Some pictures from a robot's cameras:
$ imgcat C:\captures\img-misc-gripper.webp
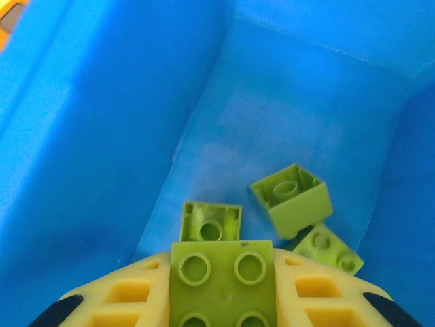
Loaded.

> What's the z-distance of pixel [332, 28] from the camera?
About 16 cm
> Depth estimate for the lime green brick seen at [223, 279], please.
About 7 cm
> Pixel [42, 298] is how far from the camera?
About 8 cm
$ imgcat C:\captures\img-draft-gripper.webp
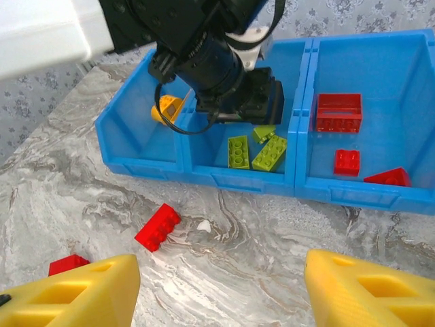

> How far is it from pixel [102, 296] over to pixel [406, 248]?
About 35 cm
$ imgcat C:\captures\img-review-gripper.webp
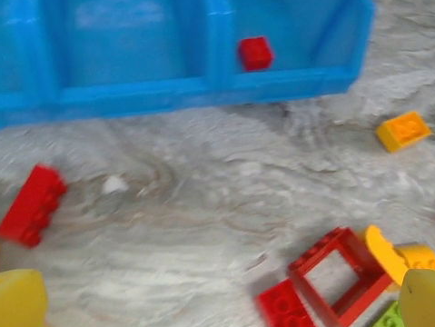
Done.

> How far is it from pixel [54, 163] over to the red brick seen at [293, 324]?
About 25 cm
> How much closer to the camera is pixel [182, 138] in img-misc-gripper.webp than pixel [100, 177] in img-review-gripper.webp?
16 cm
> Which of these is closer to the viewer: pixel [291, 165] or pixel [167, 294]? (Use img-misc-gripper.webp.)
Pixel [167, 294]
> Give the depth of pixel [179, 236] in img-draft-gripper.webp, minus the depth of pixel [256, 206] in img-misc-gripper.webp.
22 cm
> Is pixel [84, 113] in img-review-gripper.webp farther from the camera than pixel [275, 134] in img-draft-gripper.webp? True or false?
False
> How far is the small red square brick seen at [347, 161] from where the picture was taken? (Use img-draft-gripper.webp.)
About 36 cm
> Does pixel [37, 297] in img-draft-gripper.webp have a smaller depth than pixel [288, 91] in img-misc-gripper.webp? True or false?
True
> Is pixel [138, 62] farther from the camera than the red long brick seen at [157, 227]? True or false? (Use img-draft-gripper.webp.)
True
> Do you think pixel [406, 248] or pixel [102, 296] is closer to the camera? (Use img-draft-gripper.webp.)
Pixel [102, 296]
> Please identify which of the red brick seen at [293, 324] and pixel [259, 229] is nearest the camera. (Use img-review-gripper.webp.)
The red brick seen at [293, 324]
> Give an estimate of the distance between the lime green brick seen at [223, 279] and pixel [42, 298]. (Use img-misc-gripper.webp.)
About 6 cm
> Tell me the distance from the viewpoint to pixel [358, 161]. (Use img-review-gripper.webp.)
About 39 cm
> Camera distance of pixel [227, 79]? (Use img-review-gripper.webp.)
About 32 cm
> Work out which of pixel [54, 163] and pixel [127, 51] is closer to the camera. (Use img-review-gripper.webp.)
Pixel [54, 163]
